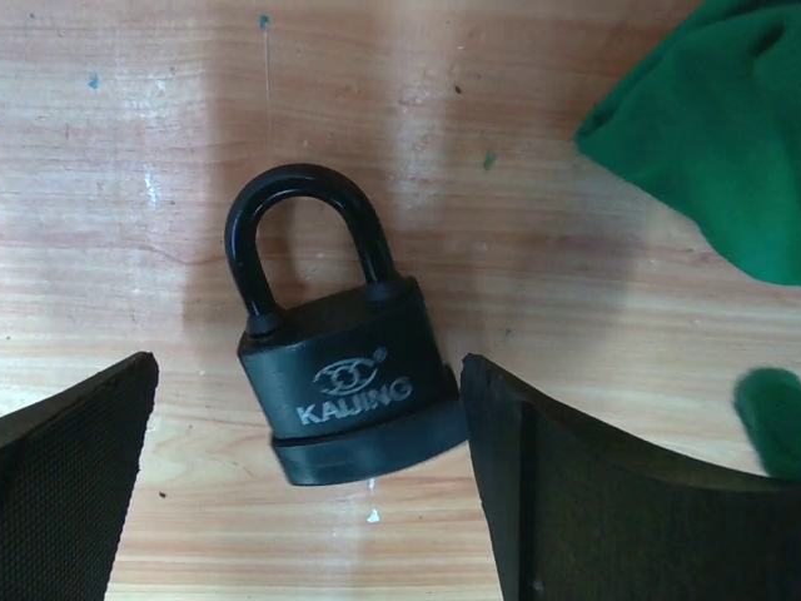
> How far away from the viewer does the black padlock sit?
138 mm.
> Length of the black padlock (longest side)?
85 mm.
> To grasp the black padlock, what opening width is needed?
50 mm.
